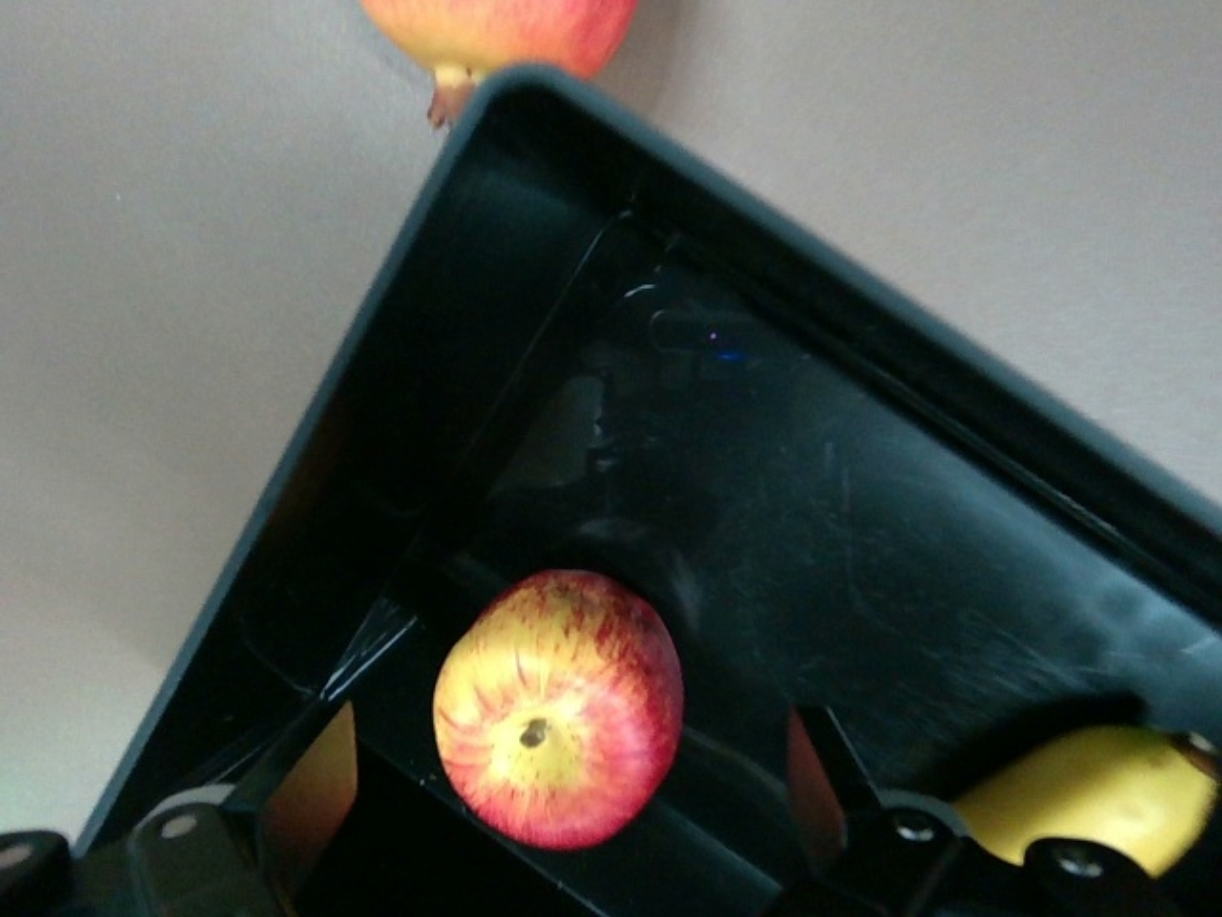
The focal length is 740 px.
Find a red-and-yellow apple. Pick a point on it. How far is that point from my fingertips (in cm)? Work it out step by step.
Where the fingertips would meet: at (570, 746), depth ≈ 16.4 cm
Red-and-yellow apple: at (558, 709), depth ≈ 19.1 cm
Forward = object depth - fingertip depth = 19.1 - 16.4 = 2.7 cm
Right of the fingertips ≈ -0.5 cm
Down from the fingertips ≈ 0.1 cm
Distance = √(forward² + right² + down²) = √(2.7² + (-0.5)² + 0.1²) = 2.7 cm
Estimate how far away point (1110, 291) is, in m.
0.210
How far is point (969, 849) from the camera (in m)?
0.104
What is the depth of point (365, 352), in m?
0.153
